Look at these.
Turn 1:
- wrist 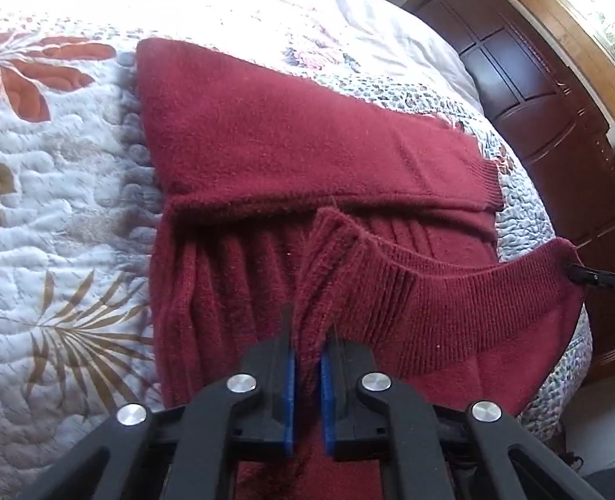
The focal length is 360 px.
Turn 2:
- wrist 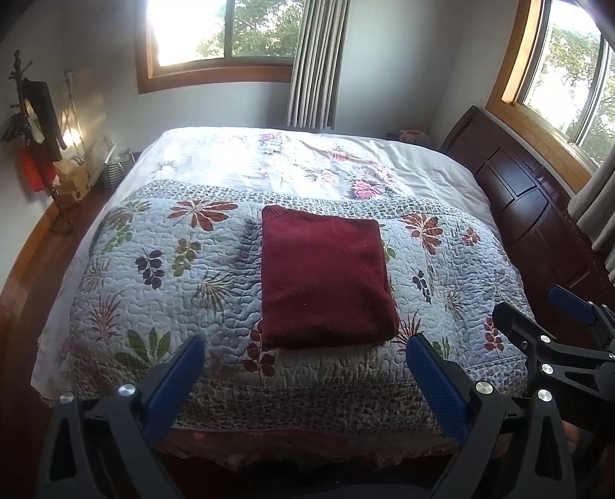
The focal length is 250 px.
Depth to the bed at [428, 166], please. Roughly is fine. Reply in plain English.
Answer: Estimated at 1219mm.
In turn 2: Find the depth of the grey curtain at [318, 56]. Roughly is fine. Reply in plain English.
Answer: The grey curtain at [318, 56] sits about 1457mm away.
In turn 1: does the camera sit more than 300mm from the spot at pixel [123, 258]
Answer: No
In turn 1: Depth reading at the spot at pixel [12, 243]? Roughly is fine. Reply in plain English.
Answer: It's about 155mm away.
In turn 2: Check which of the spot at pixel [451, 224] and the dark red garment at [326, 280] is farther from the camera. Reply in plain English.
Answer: The spot at pixel [451, 224] sits farther back.
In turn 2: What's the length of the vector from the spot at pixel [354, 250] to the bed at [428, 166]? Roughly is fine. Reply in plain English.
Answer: Estimated: 1050mm.
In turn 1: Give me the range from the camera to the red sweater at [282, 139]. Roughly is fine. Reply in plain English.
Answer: I'd say 273mm.
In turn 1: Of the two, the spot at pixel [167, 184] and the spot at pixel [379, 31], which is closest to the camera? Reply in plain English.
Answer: The spot at pixel [167, 184] is closer to the camera.
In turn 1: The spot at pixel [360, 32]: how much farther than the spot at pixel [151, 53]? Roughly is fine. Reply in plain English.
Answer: The spot at pixel [360, 32] is farther by 733mm.
